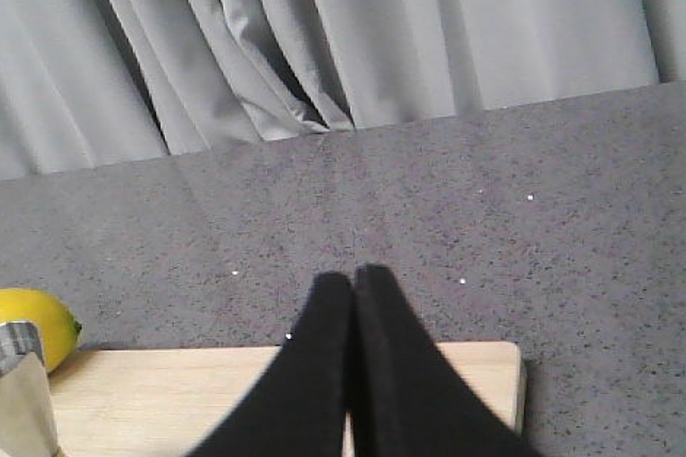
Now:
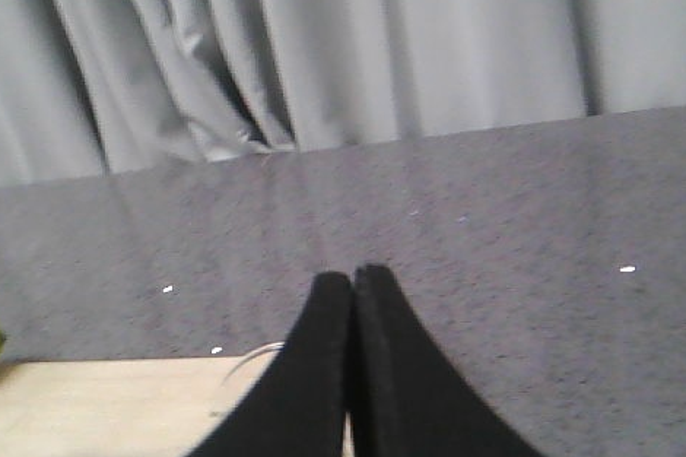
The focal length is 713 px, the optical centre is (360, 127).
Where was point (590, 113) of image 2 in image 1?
[661, 80]
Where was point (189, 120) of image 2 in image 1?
[243, 101]
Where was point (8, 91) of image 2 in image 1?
[65, 77]
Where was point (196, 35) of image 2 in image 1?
[243, 18]
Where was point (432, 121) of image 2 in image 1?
[492, 95]
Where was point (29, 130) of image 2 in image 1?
[88, 115]
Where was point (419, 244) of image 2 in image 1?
[488, 225]
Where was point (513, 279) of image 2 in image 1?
[591, 262]
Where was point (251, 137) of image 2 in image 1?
[306, 117]
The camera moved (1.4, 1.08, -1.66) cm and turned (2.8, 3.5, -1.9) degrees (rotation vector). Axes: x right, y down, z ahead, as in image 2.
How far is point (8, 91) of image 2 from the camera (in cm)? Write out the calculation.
Match in image 1: (65, 77)
Lens distortion: small
Corrected for the turn = (65, 77) rotated by (-2.8, -3.5, 1.9) degrees = (15, 100)
Shift in y = 100 − 91 = 9 px, too small to triangulate
Estimated depth ≈ 79.8 cm
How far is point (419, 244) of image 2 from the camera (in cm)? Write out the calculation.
Match in image 1: (488, 225)
Lens distortion: small
Corrected for the turn = (488, 225) rotated by (-2.8, -3.5, 1.9) degrees = (440, 263)
Shift in x = 440 − 419 = 21 px
Pixels from centre = 440 − 360 = 80 px
Depth = (focal length × move right − pixels from centre × move ahead) / shift = (713 × 1.4 − 80 × (-1.66)) / 21 = (998.2 − (-132.8)) / 21 = 1131 / 21 = 53.9 cm
